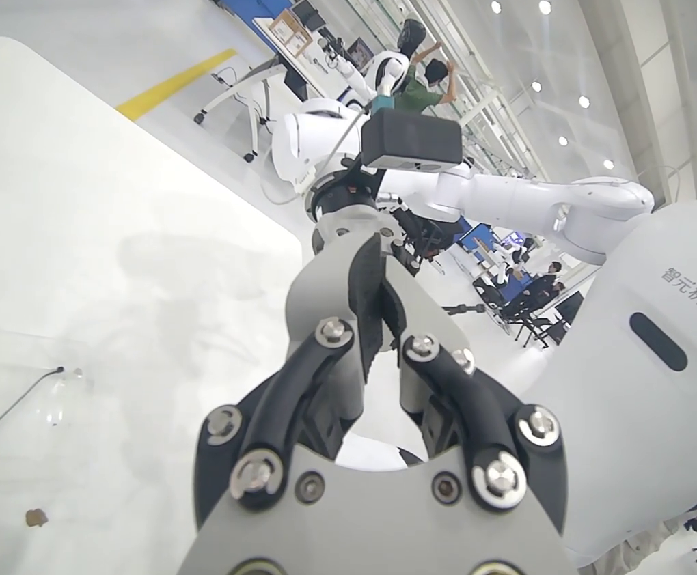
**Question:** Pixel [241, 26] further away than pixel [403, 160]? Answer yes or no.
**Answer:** Yes.

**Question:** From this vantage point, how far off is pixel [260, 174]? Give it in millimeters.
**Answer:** 2314 mm.

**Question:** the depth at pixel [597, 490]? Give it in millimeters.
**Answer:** 345 mm.

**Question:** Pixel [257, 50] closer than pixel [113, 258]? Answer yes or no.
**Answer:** No.

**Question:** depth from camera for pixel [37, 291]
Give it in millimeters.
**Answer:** 311 mm.

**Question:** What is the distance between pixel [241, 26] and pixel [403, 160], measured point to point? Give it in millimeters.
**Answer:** 5689 mm.

